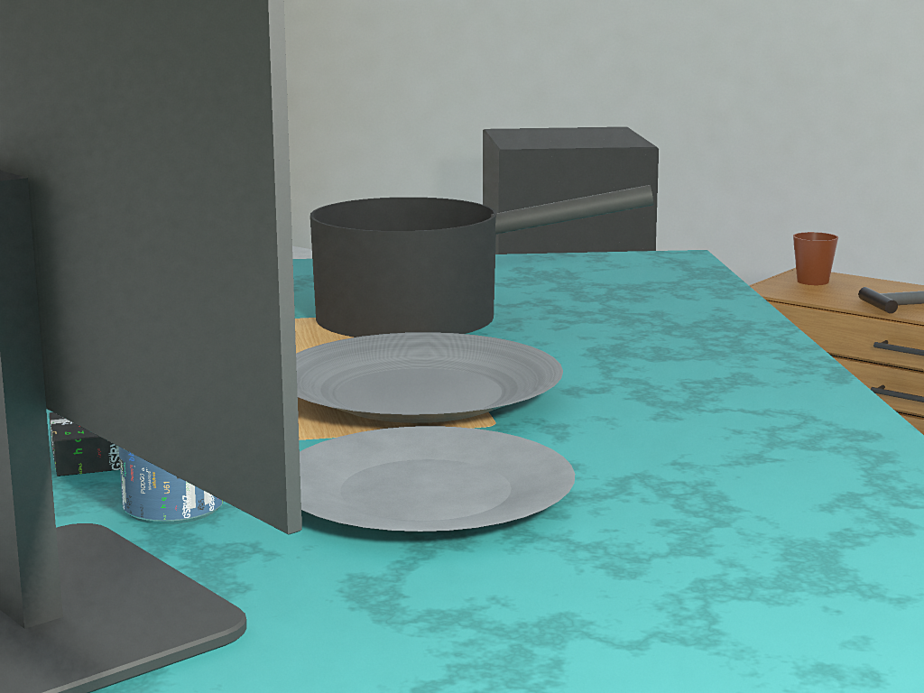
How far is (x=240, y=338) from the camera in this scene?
0.719 metres

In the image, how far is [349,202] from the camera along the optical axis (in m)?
1.715

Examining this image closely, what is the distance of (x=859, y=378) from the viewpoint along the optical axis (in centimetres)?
294.2

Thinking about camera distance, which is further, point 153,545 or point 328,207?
point 328,207

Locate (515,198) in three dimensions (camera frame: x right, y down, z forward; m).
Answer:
(0.123, -0.341, 3.525)

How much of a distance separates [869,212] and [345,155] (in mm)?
1972

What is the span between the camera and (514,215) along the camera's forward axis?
1633 millimetres

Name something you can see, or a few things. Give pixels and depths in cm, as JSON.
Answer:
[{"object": "pot", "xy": [424, 262], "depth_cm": 156.1}]

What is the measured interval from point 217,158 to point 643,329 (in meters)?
0.967

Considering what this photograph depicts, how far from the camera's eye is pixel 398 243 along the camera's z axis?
1.551m

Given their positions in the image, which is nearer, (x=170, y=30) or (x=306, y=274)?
(x=170, y=30)

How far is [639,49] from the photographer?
461.1cm

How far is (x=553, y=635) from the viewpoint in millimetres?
931

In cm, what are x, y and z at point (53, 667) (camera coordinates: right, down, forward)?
(-23.2, 18.3, 87.3)

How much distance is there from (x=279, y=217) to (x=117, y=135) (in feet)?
0.473

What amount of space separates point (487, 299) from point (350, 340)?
199 millimetres

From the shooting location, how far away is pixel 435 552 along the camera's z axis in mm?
1053

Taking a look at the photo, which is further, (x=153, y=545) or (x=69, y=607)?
(x=153, y=545)
